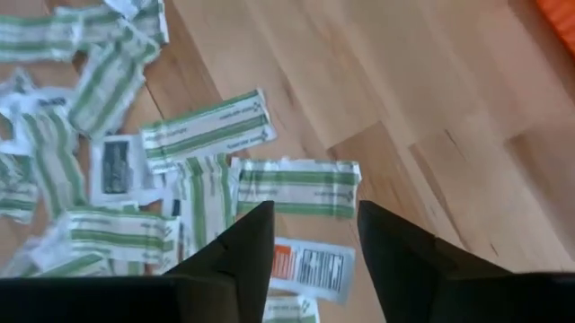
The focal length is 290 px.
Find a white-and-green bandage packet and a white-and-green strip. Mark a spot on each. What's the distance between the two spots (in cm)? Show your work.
White-and-green bandage packet: at (40, 39), depth ~ 21.4 cm
White-and-green strip: at (225, 128), depth ~ 19.0 cm
Gap in the image plane ~ 16.0 cm
Depth gap = 21.4 - 19.0 = 2.4 cm
Straight-line distance = sqrt(gap in the image plane**2 + depth gap**2) = sqrt(16.0**2 + 2.4**2) = 16.2 cm
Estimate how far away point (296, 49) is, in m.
0.187
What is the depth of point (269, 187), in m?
0.185
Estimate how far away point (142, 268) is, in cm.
19.1
